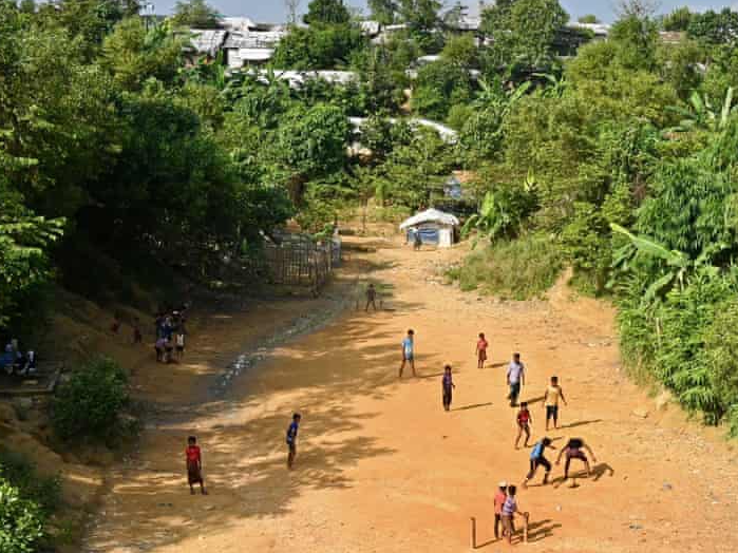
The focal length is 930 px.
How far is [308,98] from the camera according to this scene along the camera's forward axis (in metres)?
61.4

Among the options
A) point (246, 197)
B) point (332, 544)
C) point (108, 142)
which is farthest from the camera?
point (246, 197)

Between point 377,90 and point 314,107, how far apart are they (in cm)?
1061

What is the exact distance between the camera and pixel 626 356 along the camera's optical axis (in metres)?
22.1

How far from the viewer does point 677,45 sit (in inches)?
2015

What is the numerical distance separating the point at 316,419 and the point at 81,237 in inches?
466

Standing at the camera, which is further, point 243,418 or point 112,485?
point 243,418

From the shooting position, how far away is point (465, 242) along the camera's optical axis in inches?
1729

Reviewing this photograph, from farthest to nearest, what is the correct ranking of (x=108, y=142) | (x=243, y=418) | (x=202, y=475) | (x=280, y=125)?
(x=280, y=125) → (x=108, y=142) → (x=243, y=418) → (x=202, y=475)

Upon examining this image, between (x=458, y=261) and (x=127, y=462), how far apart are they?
78.2ft

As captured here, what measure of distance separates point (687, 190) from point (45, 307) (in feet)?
49.6

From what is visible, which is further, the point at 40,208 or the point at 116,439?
the point at 40,208

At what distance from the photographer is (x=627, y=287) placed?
2502 cm

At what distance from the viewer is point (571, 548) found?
13.8 m

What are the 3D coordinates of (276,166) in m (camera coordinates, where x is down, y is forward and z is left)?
(-5.05, 42.54, 4.24)

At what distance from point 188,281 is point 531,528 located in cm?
2116

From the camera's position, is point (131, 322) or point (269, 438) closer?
point (269, 438)

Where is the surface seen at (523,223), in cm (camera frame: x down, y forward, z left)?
(-208, 3589, -602)

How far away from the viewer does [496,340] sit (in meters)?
26.4

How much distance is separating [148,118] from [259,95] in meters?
28.7

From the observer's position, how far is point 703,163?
22934mm

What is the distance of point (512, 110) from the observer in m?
43.4

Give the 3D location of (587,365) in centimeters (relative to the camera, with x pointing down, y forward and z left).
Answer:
(231, 2376, -566)
